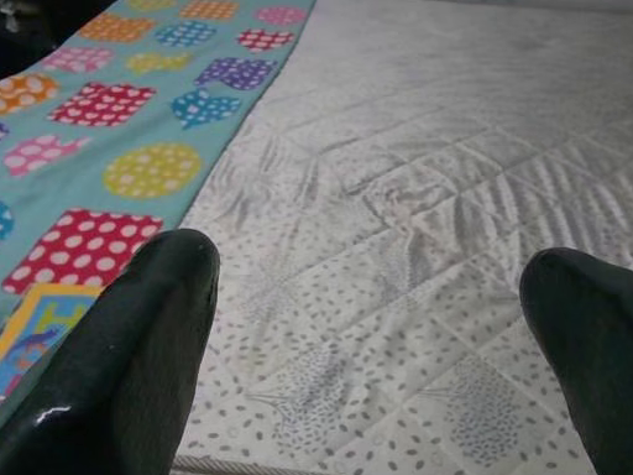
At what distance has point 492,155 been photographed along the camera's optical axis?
801 millimetres

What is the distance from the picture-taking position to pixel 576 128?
872 mm

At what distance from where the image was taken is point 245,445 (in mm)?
445

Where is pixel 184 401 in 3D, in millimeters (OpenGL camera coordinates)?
(-23, -28, -88)

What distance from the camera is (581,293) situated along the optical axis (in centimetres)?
8.3

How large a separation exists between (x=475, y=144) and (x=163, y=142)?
506 millimetres

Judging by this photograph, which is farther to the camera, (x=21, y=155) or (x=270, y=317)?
(x=21, y=155)

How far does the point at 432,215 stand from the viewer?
68.2cm

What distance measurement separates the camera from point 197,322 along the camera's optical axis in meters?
0.091

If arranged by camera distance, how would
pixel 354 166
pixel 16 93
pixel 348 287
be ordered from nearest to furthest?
pixel 348 287 < pixel 354 166 < pixel 16 93

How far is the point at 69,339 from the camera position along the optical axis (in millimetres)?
66

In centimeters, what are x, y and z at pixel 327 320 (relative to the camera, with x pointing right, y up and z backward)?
(1.1, -9.0, -54.8)

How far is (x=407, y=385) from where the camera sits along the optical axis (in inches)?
19.14

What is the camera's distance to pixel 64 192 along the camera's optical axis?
0.714 metres

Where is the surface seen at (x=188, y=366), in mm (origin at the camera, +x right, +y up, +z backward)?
(-22, -22, -89)

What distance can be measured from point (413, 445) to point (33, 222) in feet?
1.780

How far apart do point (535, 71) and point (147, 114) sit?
79.3cm

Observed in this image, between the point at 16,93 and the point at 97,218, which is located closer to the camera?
the point at 97,218

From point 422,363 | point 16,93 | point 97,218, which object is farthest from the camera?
point 16,93

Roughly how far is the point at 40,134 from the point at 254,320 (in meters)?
0.528

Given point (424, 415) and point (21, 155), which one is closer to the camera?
point (424, 415)

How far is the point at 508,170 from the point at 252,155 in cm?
40.0

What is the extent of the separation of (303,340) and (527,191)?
419mm
